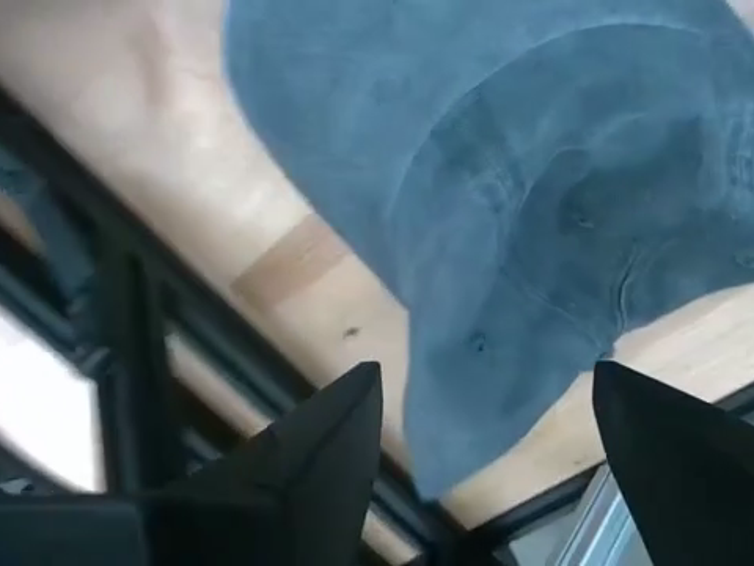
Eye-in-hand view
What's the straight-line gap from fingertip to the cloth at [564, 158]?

~2.8 in

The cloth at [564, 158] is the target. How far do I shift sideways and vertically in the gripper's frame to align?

right by 1.1 in, up by 1.6 in

